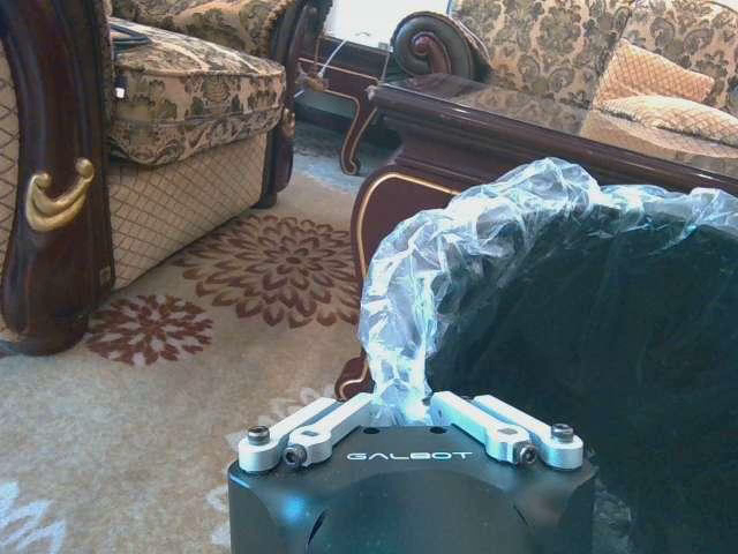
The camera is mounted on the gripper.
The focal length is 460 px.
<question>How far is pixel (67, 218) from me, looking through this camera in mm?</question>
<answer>639</answer>
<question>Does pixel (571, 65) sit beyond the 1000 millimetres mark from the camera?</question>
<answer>Yes</answer>
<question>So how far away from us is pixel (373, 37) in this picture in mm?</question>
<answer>1730</answer>
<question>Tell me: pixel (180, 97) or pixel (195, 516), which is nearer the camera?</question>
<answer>pixel (195, 516)</answer>
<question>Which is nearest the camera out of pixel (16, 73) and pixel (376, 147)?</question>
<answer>pixel (16, 73)</answer>
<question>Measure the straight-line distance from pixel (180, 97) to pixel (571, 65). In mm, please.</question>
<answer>1864</answer>
